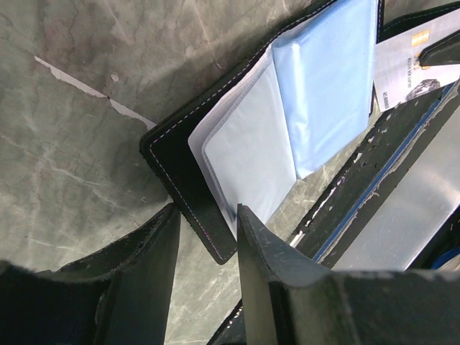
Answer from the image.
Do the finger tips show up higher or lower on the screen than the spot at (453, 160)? Lower
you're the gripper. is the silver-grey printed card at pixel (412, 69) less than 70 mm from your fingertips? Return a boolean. False
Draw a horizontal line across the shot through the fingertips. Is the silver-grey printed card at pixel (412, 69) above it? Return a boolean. True
